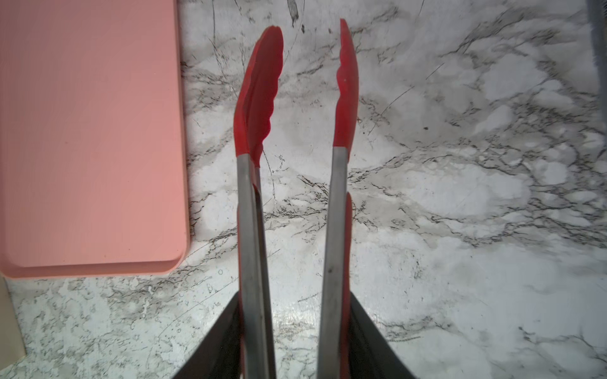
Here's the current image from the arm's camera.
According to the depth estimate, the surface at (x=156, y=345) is 10.1 inches from the camera.
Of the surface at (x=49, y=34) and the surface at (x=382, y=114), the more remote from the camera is the surface at (x=49, y=34).
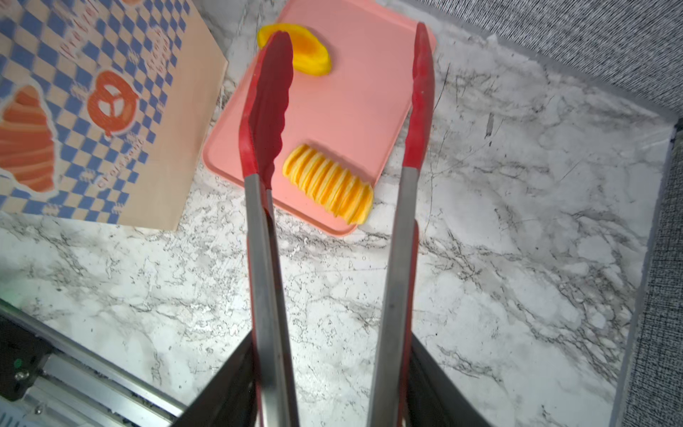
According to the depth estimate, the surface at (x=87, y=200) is 8.9 inches from the camera.
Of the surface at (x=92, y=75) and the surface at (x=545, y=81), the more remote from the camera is the surface at (x=545, y=81).
